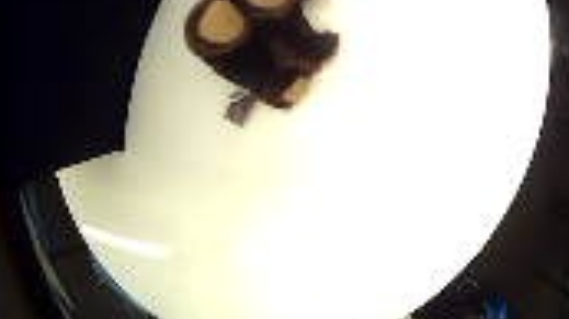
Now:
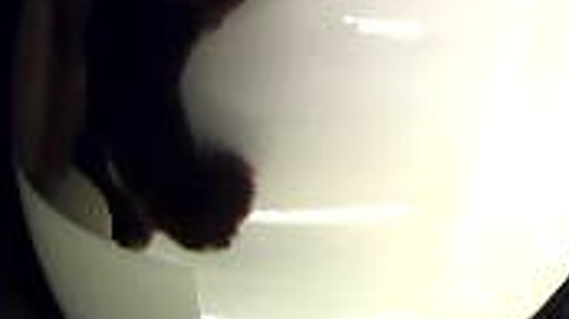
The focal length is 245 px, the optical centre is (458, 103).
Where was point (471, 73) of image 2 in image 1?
[410, 64]
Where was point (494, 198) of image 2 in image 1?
[432, 126]
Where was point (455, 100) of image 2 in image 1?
[404, 75]
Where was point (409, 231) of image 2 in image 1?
[388, 140]
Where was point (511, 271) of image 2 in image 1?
[455, 183]
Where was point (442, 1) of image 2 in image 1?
[395, 35]
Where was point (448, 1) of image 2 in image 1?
[397, 35]
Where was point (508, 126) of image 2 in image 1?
[432, 88]
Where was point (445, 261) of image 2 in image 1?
[409, 163]
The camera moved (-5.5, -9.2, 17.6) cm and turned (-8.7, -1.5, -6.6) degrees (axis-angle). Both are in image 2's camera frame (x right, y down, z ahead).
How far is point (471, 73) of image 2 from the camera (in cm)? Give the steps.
Match in image 1: (410, 64)
Lens distortion: small
Corrected for the turn = (410, 64) rotated by (8.7, 1.5, 6.6) degrees = (422, 20)
Disparity in y = 20 − 73 = -53 px
Pixels from centre = 20 − 103 = -83 px
Depth = (focal length × move down − pixels from centre × move ahead) ÷ disparity = (245 × (-9.2) − (-83) × 17.6) ÷ (-53) = (-2254 − (-1460.8)) ÷ (-53) = -793.2 ÷ (-53) = 15.0 cm
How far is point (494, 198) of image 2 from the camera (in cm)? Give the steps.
Match in image 1: (432, 126)
Lens distortion: small
Corrected for the turn = (432, 126) rotated by (8.7, 1.5, 6.6) degrees = (438, 86)
Disparity in y = 86 − 198 = -112 px
Pixels from centre = 86 − 103 = -17 px
Depth = (focal length × move down − pixels from centre × move ahead) ÷ disparity = (245 × (-9.2) − (-17) × 17.6) ÷ (-112) = (-2254 − (-299.2)) ÷ (-112) = -1954.8 ÷ (-112) = 17.5 cm
